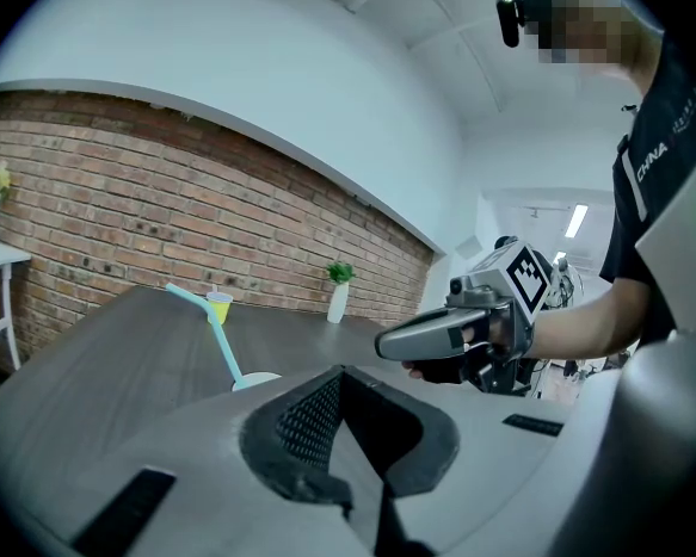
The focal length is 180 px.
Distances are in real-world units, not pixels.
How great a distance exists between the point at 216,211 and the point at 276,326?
512mm

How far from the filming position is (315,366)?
0.417 m

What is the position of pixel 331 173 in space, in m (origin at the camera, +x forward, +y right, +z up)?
(0.774, -0.076, 0.492)

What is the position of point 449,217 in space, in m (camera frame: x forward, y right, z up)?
(1.484, 0.925, 0.556)

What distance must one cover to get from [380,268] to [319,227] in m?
0.525

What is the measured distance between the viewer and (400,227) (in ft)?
4.206

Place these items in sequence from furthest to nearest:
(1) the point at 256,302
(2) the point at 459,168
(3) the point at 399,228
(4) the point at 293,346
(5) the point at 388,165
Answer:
(2) the point at 459,168 > (3) the point at 399,228 > (5) the point at 388,165 > (1) the point at 256,302 > (4) the point at 293,346

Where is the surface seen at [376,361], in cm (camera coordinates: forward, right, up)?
(54.3, 9.2, -26.8)

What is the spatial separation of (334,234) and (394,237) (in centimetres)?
50.7

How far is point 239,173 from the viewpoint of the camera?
61.9 centimetres

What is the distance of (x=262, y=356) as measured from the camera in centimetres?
38.8

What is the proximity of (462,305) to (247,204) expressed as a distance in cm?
80.7

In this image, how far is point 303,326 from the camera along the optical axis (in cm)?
69.4

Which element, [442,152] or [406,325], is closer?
[406,325]

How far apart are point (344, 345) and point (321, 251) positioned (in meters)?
0.504

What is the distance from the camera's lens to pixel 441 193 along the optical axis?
1.335 m

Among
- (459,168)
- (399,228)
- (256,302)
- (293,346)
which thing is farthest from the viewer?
(459,168)

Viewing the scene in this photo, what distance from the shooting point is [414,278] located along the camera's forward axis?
150.2 cm

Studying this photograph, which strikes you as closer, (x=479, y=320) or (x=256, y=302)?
(x=479, y=320)

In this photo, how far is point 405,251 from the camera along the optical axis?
4.466ft

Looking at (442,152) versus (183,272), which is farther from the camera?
(442,152)

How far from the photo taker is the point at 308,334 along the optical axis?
0.620 metres

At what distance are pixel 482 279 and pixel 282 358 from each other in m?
0.435
